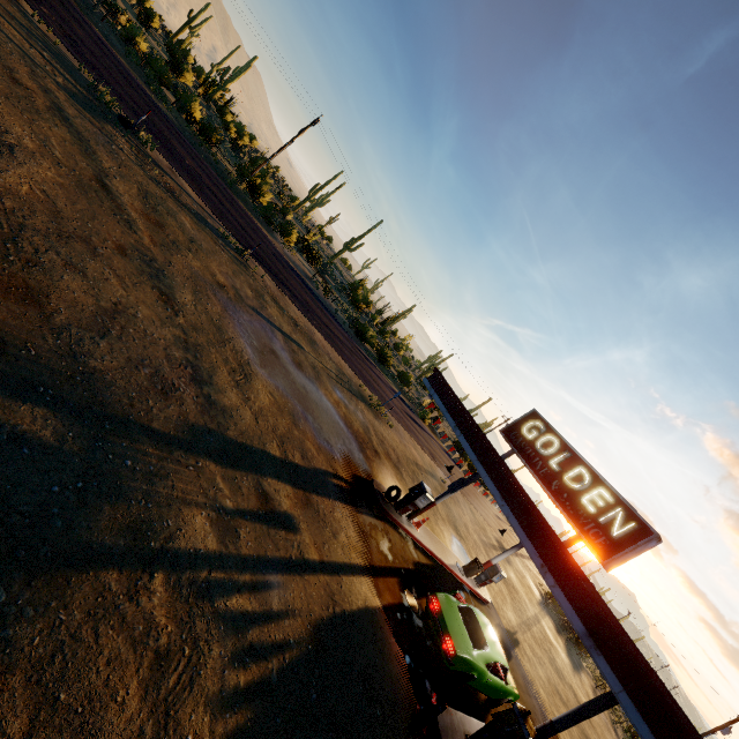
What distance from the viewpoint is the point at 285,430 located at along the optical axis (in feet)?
36.6

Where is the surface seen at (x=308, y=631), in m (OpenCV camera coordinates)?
(-1.14, 4.92, 6.95)

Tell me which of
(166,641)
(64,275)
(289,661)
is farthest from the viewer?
(64,275)

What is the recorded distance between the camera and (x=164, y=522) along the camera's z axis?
567cm

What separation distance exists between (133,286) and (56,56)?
1153cm

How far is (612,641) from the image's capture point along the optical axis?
6.82 metres

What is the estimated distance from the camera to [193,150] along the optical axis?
909 inches

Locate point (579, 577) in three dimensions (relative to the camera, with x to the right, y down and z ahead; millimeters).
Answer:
(4362, 4338, 7691)

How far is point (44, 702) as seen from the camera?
3506mm

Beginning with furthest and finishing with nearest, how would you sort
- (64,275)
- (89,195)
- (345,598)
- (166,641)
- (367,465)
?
(367,465), (89,195), (345,598), (64,275), (166,641)

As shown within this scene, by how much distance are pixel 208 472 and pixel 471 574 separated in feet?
51.8

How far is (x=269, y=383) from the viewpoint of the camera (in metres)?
12.1

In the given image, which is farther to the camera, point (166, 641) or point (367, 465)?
point (367, 465)

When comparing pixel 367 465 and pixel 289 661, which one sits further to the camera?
pixel 367 465

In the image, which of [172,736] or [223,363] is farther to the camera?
[223,363]

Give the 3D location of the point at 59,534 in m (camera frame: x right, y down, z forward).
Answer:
(-3.70, 1.96, 4.41)

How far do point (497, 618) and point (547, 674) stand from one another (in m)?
6.04

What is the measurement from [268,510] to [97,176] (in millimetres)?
10683

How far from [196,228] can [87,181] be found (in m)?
5.11

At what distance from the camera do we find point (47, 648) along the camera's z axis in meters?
3.74

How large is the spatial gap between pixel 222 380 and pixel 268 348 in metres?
4.43

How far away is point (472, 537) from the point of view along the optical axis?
84.3 feet

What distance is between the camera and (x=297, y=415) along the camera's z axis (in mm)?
12547
